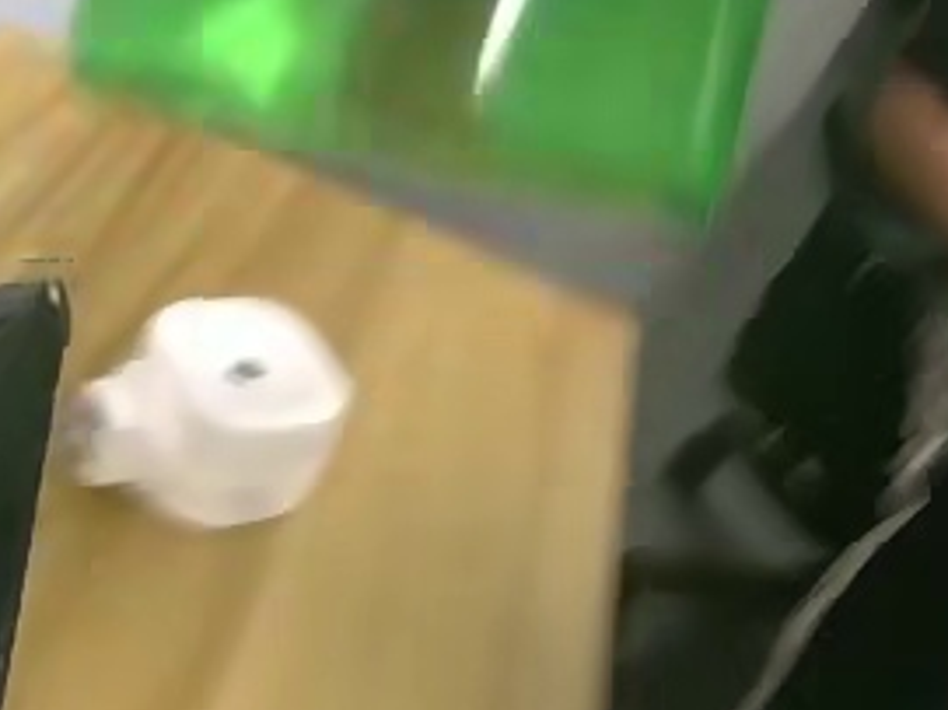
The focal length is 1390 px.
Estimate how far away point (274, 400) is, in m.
0.386
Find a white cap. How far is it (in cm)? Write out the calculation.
Location: (222, 424)
Endpoints: (169, 516), (256, 303)
Size in the image = sqrt((256 - 169)**2 + (516 - 303)**2) = 230 px
Real size ~ 6.6 cm
Depth = focal length * real size / size in the image = 1390 * 6.6 / 230 = 39.9 cm
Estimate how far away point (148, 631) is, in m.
0.349
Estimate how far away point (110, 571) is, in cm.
36.0
